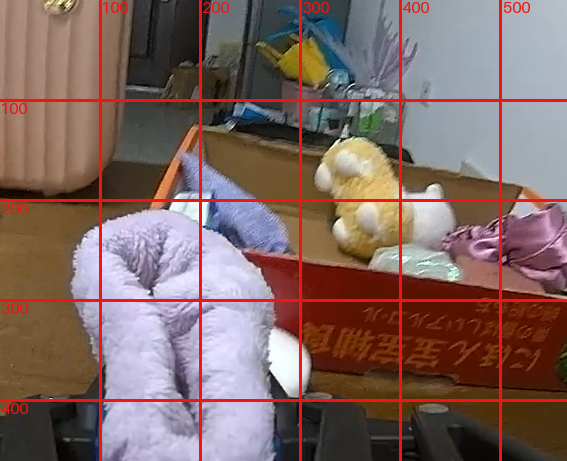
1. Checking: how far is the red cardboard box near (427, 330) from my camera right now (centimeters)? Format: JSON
{"result_cm": 28.2}
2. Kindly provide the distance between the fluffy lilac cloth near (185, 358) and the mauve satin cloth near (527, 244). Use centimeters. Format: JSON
{"result_cm": 33.3}
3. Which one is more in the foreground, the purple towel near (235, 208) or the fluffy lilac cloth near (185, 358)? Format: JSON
{"result": "fluffy lilac cloth"}
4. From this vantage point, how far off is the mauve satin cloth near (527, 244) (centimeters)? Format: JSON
{"result_cm": 37.7}
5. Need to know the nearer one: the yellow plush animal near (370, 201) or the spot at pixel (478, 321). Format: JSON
{"result": "spot at pixel (478, 321)"}
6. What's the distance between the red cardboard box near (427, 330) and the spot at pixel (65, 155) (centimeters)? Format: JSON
{"result_cm": 31.0}
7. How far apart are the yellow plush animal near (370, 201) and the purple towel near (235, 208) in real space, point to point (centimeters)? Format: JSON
{"result_cm": 13.0}
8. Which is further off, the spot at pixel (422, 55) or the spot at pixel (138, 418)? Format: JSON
{"result": "spot at pixel (422, 55)"}
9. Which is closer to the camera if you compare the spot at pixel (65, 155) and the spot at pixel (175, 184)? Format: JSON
{"result": "spot at pixel (175, 184)"}
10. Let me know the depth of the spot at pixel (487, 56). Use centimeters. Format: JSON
{"result_cm": 144.5}
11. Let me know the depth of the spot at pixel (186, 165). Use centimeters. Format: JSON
{"result_cm": 34.9}
